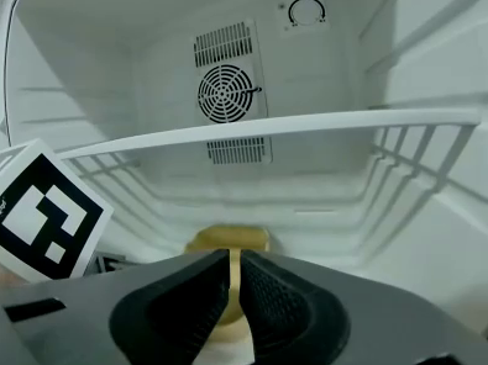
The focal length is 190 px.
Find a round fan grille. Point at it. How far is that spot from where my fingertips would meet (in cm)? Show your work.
Where the fingertips would meet: at (223, 248), depth ~ 10.7 cm
Round fan grille: at (226, 89), depth ~ 24.7 cm
Forward = object depth - fingertip depth = 24.7 - 10.7 = 14.0 cm
Right of the fingertips ~ -0.4 cm
Down from the fingertips ~ -15.2 cm
Distance = sqrt(forward**2 + right**2 + down**2) = sqrt(14.0**2 + (-0.4)**2 + (-15.2)**2) = 20.7 cm
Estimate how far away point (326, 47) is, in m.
0.20
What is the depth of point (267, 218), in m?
0.28
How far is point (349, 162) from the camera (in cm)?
22.0
